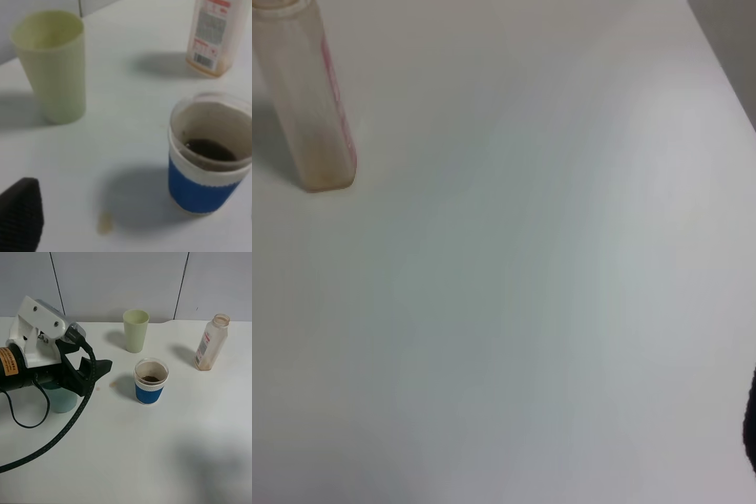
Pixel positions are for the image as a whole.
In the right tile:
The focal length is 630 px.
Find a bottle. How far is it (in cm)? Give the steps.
Position in the image: (306, 100)
Endpoints: (272, 99), (337, 83)
Size in pixels = √((337 − 272)² + (99 − 83)²) = 67 px
Physical size ≈ 4.2 cm
Depth = focal length × physical size ÷ size in pixels = 630 × 4.2 ÷ 67 = 39.5 cm
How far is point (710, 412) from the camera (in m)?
0.352
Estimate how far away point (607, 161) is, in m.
0.479
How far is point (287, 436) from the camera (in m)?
0.350
